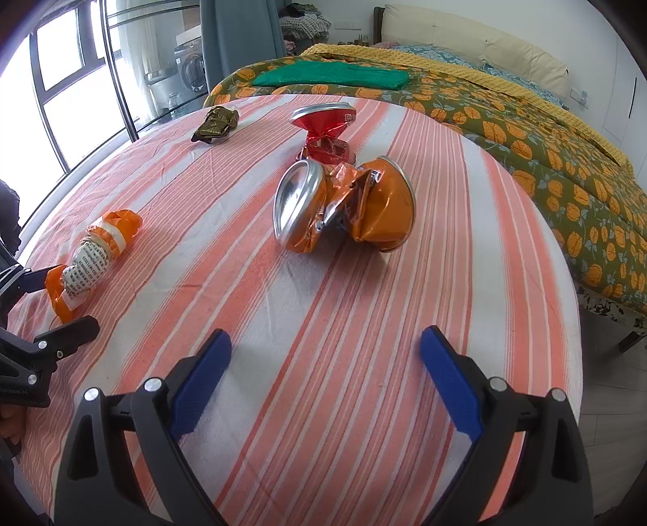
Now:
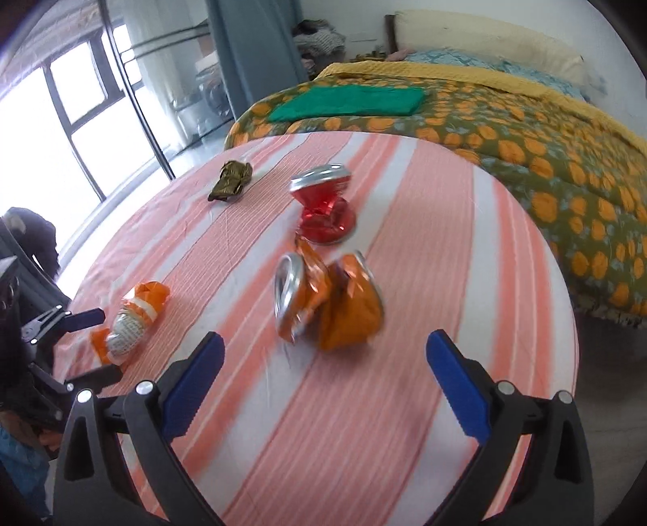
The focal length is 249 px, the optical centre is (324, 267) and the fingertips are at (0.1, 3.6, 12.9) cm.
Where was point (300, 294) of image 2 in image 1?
[320, 192]
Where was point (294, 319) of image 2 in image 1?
[314, 218]
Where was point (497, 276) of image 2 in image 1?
[497, 220]
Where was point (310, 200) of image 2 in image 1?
[316, 125]
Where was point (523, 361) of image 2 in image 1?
[537, 293]
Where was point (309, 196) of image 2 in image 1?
[314, 123]
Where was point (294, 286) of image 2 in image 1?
[311, 186]
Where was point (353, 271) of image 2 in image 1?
[383, 169]
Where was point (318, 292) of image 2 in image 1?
[342, 188]
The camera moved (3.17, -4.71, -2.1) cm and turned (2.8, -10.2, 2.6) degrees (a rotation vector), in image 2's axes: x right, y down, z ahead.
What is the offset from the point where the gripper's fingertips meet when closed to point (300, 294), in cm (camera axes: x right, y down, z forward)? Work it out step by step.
In image 1: (320, 192)
Lens distortion: small
Without the rotation = (320, 192) rotated by (-2.8, 10.2, -2.6) degrees = (361, 204)
Parallax in y = 204 - 294 = -90 px
Pixels from centre = 204 - 267 = -63 px
Depth = (focal length * move down - pixels from centre * move ahead) / parallax = (249 * (-4.71) - (-63) * (-2.1)) / (-90) = (-1172.79 - 132.3) / (-90) = -1305.09 / (-90) = 14.5 cm
Right of the camera = (x - centre x) * depth / focal length = (300 - 324) * 14.5 / 249 = -1.4 cm
Down from the camera = (y - centre y) * depth / focal length = (294 - 267) * 14.5 / 249 = 1.6 cm
Offset = (right, down, depth) - fingertips = (-1.4, 1.6, 14.5) - (0.1, 3.6, 12.9) = (-1.5, -2.0, 1.6) cm
Between the fingers? no
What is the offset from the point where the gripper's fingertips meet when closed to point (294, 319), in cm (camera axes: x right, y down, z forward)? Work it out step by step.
In image 1: (314, 218)
Lens distortion: small
Without the rotation = (314, 218) rotated by (-2.8, 10.2, -2.6) degrees = (356, 230)
Parallax in y = 230 - 319 = -89 px
Pixels from centre = 230 - 267 = -37 px
Depth = (focal length * move down - pixels from centre * move ahead) / parallax = (249 * (-4.71) - (-37) * (-2.1)) / (-89) = (-1172.79 - 77.7) / (-89) = -1250.49 / (-89) = 14.1 cm
Right of the camera = (x - centre x) * depth / focal length = (294 - 324) * 14.1 / 249 = -1.7 cm
Down from the camera = (y - centre y) * depth / focal length = (319 - 267) * 14.1 / 249 = 2.9 cm
Offset = (right, down, depth) - fingertips = (-1.7, 2.9, 14.1) - (0.1, 3.6, 12.9) = (-1.8, -0.7, 1.2) cm
Between the fingers? maybe
